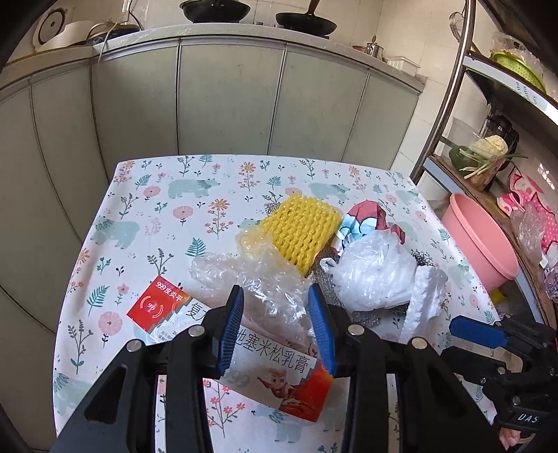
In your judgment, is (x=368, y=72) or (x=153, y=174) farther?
(x=368, y=72)

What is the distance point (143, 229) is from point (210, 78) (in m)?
0.723

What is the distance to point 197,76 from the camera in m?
0.588

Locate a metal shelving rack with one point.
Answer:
(450,91)

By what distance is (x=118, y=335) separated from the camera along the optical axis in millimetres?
116

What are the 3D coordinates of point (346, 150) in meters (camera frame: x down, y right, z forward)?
(-0.445, 0.356, 1.001)

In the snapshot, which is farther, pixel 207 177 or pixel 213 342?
pixel 207 177

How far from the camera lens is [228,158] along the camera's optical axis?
288 mm

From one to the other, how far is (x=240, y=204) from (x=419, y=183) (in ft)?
3.688

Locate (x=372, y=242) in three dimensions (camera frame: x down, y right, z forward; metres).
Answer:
(0.004, 0.068, 0.144)

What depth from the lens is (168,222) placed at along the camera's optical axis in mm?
202

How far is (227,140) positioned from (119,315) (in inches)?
33.26

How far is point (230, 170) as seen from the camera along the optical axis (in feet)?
0.911

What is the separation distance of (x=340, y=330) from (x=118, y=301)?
165 mm

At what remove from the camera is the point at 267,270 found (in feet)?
0.472

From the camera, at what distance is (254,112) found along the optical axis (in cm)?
76.1

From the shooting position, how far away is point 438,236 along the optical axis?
27.3cm

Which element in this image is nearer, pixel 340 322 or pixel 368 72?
pixel 340 322
